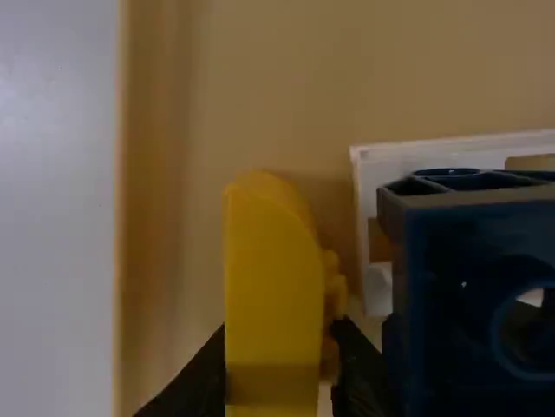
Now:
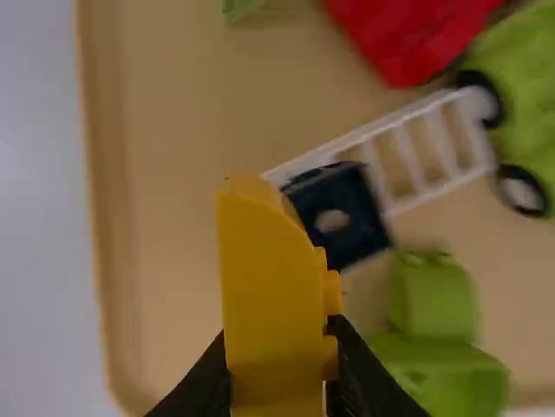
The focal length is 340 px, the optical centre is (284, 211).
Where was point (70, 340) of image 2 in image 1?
[78, 379]
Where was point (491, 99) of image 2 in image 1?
out of view
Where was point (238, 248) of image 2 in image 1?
moved
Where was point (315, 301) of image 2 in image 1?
moved
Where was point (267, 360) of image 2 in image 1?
moved
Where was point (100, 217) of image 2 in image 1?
[142, 208]
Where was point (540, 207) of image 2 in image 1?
out of view
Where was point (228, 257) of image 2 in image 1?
moved
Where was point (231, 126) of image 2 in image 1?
[389, 81]
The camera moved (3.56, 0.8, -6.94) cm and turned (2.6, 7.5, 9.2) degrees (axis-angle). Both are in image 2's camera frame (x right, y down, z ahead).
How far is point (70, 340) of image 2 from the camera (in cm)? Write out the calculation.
Match in image 1: (78, 379)
Lens distortion: small
Without the rotation = (78, 379) rotated by (-2.6, -7.5, -9.2) degrees = (41, 454)
Parallax in y = 454 - 340 = 114 px
Pixels from centre = 454 - 211 = 243 px
Depth = (focal length * move down - pixels from centre * move ahead) / parallax = (340 * 0.8 - 243 * (-6.94)) / 114 = (272 - (-1686.42)) / 114 = 1958.42 / 114 = 17.2 cm
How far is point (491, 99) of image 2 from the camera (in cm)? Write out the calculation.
Match in image 1: out of view, so can't triangulate
Depth by eye: about 14.9 cm
